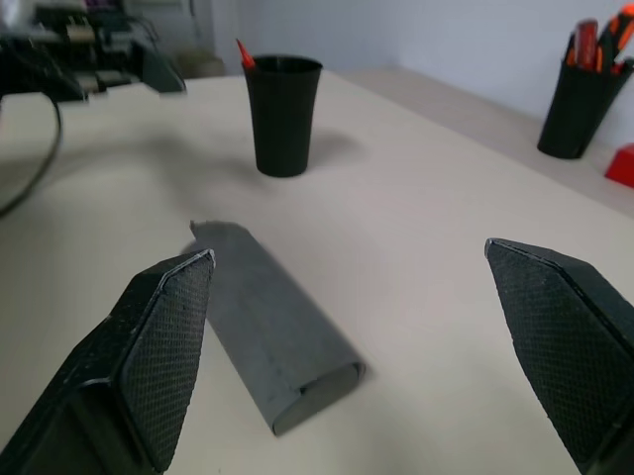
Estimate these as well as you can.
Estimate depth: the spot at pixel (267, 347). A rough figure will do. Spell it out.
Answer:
Twenty-two centimetres
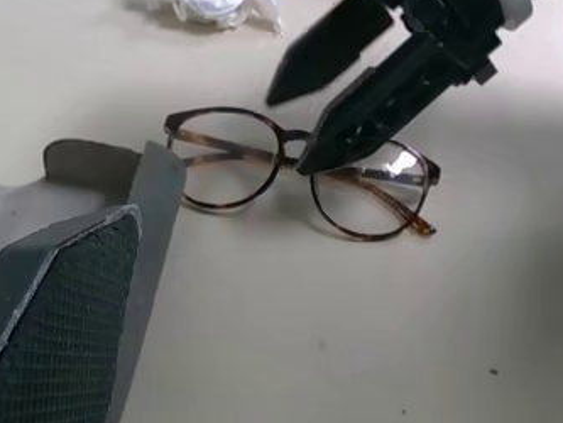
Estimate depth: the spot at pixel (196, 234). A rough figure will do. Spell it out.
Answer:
Twenty-eight centimetres
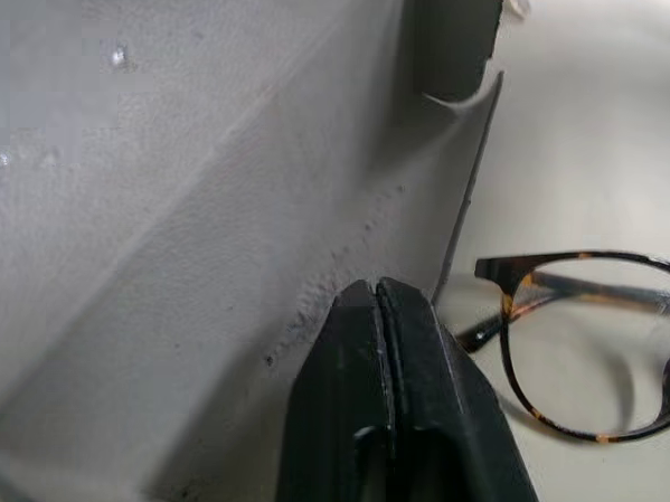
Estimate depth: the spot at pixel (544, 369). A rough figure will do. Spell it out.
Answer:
Thirteen centimetres
